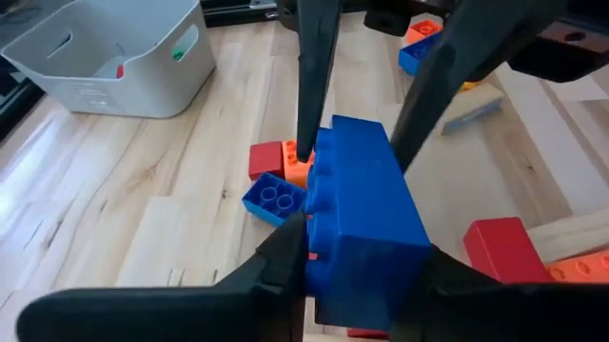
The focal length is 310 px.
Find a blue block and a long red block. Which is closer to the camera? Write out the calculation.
Blue block: at (273, 199), depth ≈ 24.2 cm
Long red block: at (265, 152), depth ≈ 27.8 cm
Depths: 24.2 < 27.8
Closer to the camera: blue block
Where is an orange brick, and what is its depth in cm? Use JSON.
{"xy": [295, 179], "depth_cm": 25.9}
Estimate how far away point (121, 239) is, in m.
0.263
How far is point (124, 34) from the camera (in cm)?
42.9
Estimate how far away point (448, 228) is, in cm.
23.4
